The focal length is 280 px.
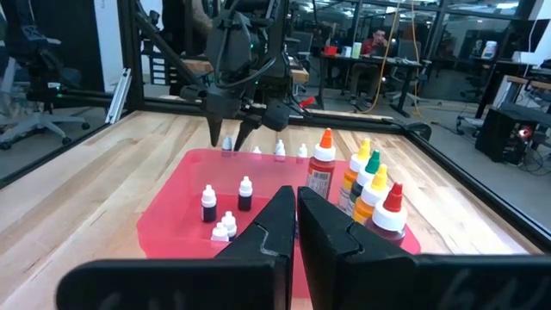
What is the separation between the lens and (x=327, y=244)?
67mm

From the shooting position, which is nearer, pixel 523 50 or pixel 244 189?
pixel 244 189

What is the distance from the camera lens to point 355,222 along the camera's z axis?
0.075 meters

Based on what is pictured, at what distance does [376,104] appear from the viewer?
12.950 ft

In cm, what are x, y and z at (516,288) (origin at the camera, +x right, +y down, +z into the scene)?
(3.3, 1.8, 3.8)

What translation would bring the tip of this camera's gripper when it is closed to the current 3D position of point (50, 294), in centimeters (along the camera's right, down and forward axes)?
(-20.7, 10.4, 13.6)

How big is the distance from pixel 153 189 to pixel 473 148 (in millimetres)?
3703

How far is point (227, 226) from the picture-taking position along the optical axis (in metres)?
0.293

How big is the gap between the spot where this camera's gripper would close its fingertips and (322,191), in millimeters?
281

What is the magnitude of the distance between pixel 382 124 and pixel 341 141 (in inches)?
7.24

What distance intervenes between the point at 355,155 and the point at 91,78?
3.081m

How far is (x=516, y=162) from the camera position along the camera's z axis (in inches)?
112.18

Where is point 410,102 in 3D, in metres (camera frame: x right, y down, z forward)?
(2.058, -0.794, 4.259)

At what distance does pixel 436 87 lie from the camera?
156.84 inches

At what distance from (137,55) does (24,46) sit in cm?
40.1

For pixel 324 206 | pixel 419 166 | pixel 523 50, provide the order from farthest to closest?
pixel 523 50
pixel 419 166
pixel 324 206

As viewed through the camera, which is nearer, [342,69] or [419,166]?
[419,166]

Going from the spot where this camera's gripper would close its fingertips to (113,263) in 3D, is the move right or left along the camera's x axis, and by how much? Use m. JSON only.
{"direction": "left", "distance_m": 0.031}

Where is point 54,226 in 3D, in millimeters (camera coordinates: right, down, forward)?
(-253, 82, 321)

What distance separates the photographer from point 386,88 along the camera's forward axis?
400.8 centimetres

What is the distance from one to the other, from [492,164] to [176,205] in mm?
3397

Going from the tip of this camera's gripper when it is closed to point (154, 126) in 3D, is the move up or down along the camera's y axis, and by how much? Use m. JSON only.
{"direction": "up", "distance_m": 0.087}

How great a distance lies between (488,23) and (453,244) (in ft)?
14.759

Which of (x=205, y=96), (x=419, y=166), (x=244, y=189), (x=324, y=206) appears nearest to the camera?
(x=324, y=206)

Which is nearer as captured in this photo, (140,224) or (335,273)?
(335,273)

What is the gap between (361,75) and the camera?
12.308 feet

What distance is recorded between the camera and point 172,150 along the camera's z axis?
0.541 m
